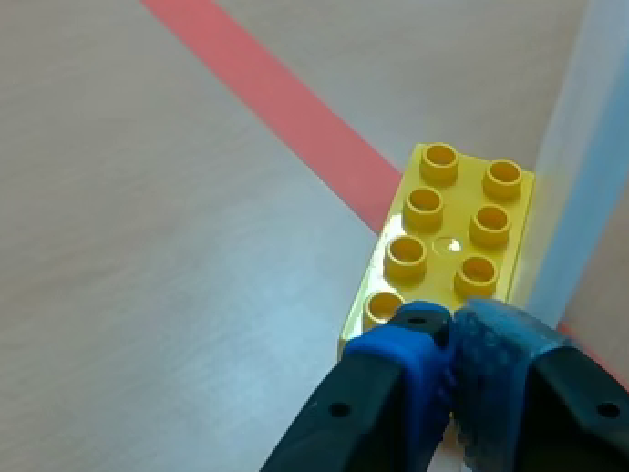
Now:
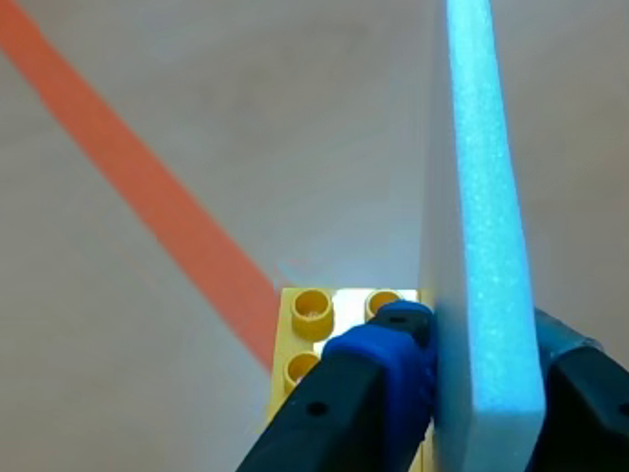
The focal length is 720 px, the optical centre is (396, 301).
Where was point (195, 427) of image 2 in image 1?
[214, 187]
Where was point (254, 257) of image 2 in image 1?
[266, 43]
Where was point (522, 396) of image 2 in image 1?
moved
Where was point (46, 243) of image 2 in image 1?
[37, 12]
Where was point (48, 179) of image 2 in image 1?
out of view
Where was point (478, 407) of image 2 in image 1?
moved
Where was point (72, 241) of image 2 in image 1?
[65, 13]
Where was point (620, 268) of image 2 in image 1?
out of view
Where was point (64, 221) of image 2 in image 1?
out of view
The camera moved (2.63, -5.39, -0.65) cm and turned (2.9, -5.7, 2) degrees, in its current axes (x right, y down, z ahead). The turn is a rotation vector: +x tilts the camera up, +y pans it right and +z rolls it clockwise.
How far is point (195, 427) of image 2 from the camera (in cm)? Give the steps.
Match in image 1: (214, 187)
Lens distortion: small
Without the rotation = (214, 187) rotated by (-2.9, 5.7, -2) degrees = (286, 231)
Parallax in y = 231 - 427 = -196 px
Pixels from centre = 231 - 301 = -70 px
Depth = (focal length * move down - pixels from centre * move ahead) / parallax = (720 * (-5.39) - (-70) * (-0.65)) / (-196) = (-3880.8 - 45.5) / (-196) = -3926.3 / (-196) = 20.0 cm
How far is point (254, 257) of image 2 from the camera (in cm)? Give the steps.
Match in image 1: (266, 43)
Lens distortion: small
Without the rotation = (266, 43) rotated by (-2.9, 5.7, -2) degrees = (332, 90)
Parallax in y = 90 - 257 = -167 px
Pixels from centre = 90 - 301 = -211 px
Depth = (focal length * move down - pixels from centre * move ahead) / parallax = (720 * (-5.39) - (-211) * (-0.65)) / (-167) = (-3880.8 - 137.15) / (-167) = -4017.95 / (-167) = 24.1 cm
